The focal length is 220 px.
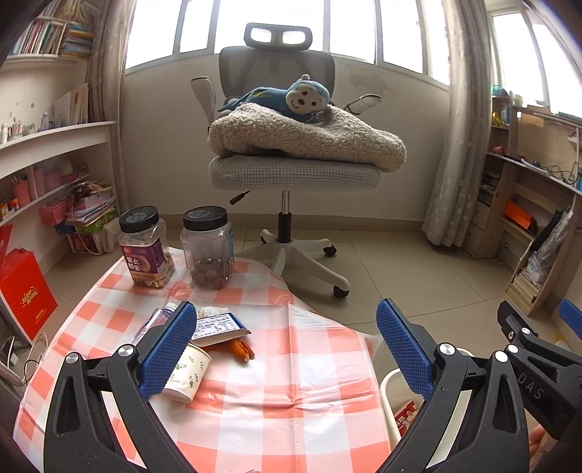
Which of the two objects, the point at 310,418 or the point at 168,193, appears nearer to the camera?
the point at 310,418

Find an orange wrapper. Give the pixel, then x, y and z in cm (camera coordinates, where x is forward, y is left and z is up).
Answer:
(242, 349), at (31.6, 6.9, -16.9)

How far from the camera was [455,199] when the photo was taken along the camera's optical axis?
1.04 meters

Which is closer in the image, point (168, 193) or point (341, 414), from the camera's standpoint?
point (341, 414)

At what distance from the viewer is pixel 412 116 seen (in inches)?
42.63

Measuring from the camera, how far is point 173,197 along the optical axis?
1239 mm

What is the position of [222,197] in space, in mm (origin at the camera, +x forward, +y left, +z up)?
(1274, 379, 260)

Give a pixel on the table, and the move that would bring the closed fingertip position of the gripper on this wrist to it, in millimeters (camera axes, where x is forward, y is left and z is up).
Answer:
(276, 418), offset (99, 13, -203)

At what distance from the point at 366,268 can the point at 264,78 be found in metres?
1.00

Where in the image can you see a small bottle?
[156,320]

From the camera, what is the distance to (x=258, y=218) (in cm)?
134.7

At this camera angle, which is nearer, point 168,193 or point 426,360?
point 426,360

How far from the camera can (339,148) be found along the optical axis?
501 mm

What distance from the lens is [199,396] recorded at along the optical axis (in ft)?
0.81

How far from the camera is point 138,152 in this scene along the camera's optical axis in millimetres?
1077

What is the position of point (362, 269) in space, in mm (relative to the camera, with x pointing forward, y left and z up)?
(1016, -359, -134)

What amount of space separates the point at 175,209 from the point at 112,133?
65.8cm

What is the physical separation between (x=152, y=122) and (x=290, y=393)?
56.02 inches

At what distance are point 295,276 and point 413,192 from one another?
3.298ft

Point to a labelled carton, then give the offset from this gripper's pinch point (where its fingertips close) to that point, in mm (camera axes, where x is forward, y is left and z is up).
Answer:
[218,326], offset (203, 109, -103)

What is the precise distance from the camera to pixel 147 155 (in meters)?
1.10
